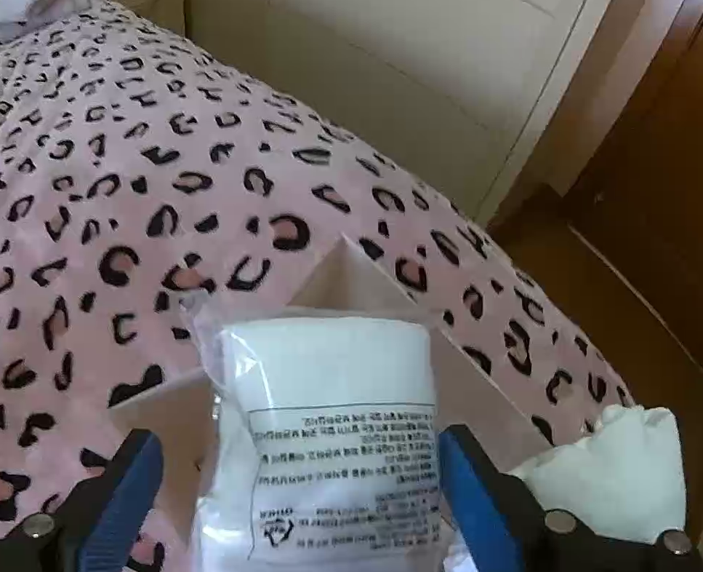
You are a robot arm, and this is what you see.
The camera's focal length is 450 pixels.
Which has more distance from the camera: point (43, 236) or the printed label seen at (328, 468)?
point (43, 236)
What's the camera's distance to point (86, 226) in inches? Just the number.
13.2
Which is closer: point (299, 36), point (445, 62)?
point (445, 62)
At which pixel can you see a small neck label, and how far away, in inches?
Can't see any small neck label.
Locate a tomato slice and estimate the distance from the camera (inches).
Not in this picture.
